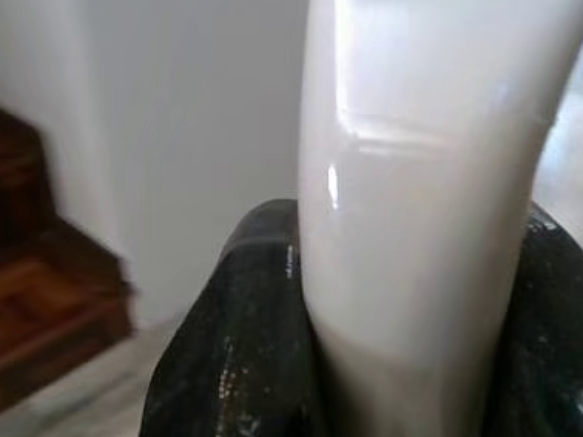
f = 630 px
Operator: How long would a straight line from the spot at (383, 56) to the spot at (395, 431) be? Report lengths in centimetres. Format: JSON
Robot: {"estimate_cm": 3.7}
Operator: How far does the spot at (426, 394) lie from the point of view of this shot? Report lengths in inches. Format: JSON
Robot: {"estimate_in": 2.4}
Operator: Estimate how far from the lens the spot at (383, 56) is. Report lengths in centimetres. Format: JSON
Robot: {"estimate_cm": 5.7}
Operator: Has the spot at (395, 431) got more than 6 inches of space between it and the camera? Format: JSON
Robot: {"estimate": false}
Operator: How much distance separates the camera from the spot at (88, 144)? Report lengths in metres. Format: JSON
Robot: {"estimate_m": 0.904}
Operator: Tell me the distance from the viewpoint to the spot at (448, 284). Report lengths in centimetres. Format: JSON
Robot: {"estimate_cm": 5.5}
